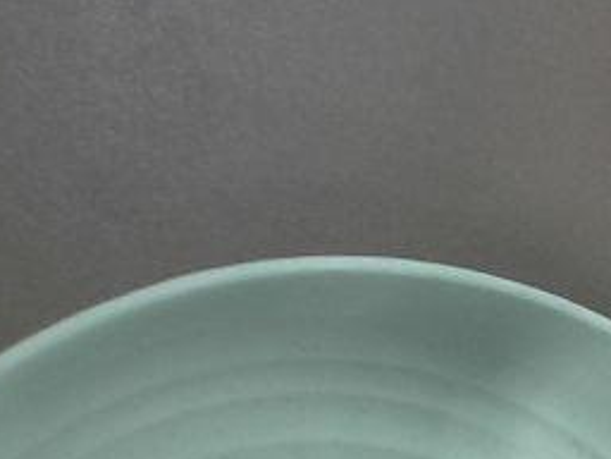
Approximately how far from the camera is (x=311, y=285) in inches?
7.28

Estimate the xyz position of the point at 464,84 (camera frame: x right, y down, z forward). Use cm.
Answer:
(3.2, -3.0, 23.4)

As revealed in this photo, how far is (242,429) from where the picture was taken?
0.195 metres

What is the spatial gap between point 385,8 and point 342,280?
7.0 cm

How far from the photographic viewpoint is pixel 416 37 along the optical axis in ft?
0.760

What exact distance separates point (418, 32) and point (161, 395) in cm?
9.6

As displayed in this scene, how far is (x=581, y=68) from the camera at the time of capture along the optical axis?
0.244 metres

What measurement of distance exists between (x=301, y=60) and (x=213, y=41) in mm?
18

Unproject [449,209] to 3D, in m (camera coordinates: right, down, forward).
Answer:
(0.029, -0.004, 0.228)

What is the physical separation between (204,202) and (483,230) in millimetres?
59

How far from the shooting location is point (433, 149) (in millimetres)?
229

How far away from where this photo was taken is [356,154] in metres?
0.223

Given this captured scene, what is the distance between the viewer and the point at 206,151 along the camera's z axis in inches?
8.34

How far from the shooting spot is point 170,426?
18.9cm

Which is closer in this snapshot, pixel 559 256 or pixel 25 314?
pixel 25 314

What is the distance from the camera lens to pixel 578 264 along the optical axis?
23.6 centimetres

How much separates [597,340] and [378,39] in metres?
0.074

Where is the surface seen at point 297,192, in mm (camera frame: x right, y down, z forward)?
(-2, -7, 217)

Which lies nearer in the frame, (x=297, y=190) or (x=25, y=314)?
(x=25, y=314)

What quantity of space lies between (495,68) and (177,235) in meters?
0.078
